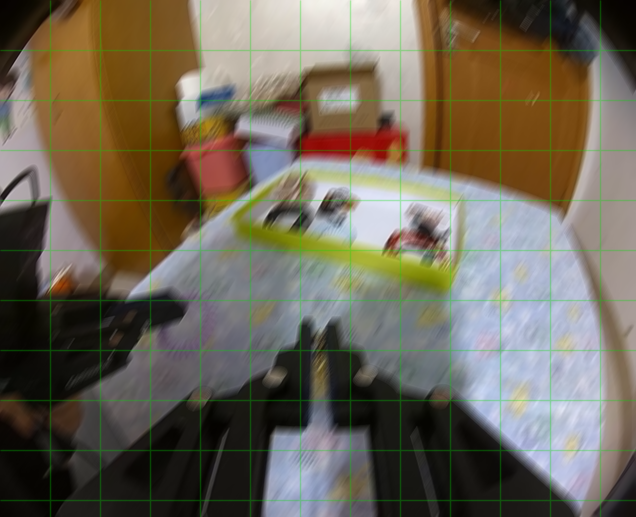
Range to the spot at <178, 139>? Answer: The camera is 755 mm from the spot at <178, 139>.
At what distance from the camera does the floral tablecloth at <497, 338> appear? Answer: Maybe 168 mm.
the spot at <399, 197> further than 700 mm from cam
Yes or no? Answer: no
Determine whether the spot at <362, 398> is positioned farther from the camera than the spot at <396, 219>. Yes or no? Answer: no
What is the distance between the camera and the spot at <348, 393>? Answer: Roughly 72 mm.
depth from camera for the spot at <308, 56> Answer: That's 694 mm.
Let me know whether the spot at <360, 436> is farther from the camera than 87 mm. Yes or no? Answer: yes
